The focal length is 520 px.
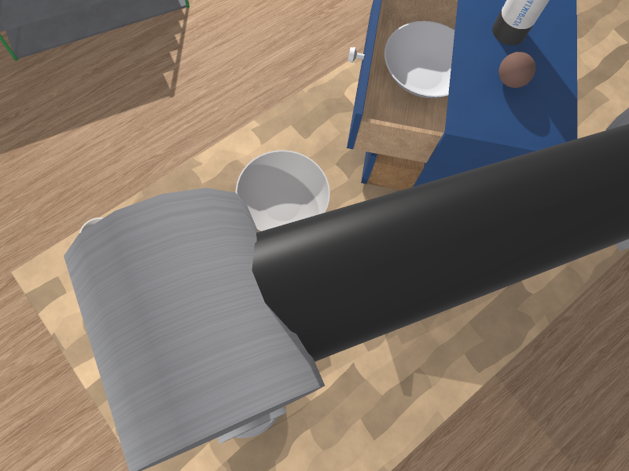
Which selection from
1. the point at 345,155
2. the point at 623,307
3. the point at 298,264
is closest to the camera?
the point at 298,264

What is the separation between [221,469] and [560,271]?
0.759 metres

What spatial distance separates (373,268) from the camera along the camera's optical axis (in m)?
0.274

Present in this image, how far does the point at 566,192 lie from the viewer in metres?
0.320

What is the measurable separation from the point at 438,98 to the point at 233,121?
967 millimetres

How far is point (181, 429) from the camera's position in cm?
21.9

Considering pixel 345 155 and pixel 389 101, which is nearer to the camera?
pixel 389 101

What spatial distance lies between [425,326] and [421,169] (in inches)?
11.87

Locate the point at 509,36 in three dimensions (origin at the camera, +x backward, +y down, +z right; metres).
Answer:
(-0.892, -0.344, 0.335)

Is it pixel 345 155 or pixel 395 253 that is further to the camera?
pixel 345 155

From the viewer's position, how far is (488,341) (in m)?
0.996

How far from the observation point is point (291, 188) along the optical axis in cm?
107.2

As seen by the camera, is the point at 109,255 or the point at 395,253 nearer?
the point at 109,255

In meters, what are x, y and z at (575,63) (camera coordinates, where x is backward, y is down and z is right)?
(-0.905, -0.301, 0.458)

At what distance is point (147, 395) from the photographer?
227mm

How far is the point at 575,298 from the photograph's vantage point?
3.406 feet

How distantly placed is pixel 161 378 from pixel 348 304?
0.099m

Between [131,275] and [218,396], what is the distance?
6.9 cm

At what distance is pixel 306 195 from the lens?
106.5 cm

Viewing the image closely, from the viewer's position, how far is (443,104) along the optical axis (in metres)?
1.006

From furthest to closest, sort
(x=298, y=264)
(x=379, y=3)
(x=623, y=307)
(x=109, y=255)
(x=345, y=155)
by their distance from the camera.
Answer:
(x=623, y=307)
(x=345, y=155)
(x=379, y=3)
(x=298, y=264)
(x=109, y=255)

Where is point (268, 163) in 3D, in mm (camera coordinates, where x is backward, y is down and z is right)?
(-1049, -146, -93)

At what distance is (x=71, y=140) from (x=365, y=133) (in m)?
1.242
